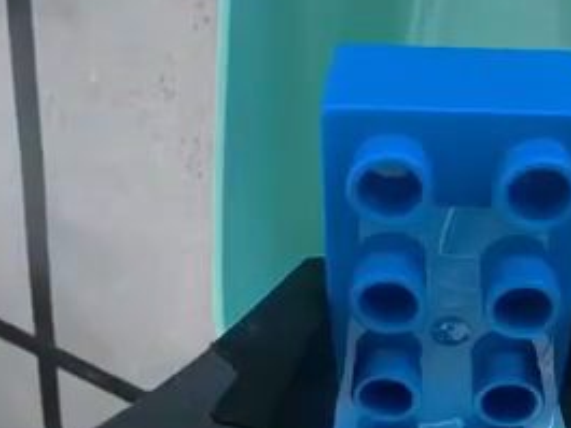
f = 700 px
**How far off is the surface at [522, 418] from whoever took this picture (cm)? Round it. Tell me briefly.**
Roughly 8 cm from the viewpoint.

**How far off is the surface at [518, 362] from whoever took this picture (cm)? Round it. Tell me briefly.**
Roughly 8 cm from the viewpoint.

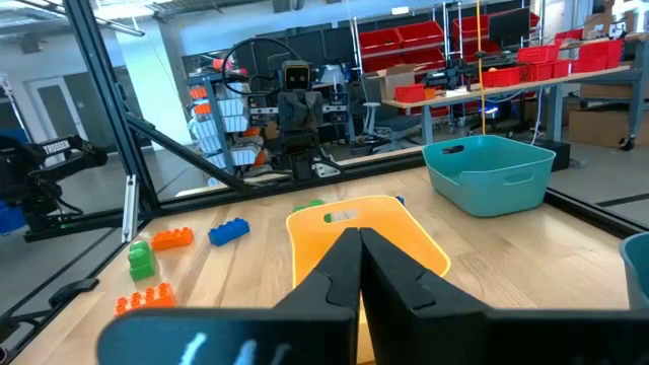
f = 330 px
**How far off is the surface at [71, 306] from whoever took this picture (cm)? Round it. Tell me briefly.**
Roughly 44 cm from the viewpoint.

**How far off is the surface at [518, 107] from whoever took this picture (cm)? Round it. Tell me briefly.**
Roughly 362 cm from the viewpoint.

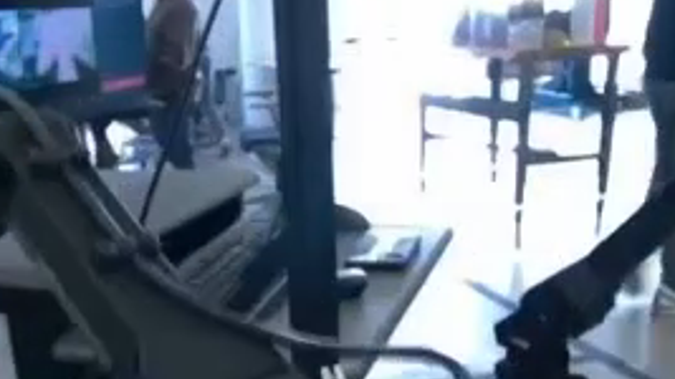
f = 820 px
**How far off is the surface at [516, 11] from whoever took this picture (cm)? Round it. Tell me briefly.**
Roughly 464 cm from the viewpoint.

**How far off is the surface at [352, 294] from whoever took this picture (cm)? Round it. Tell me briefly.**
Roughly 102 cm from the viewpoint.

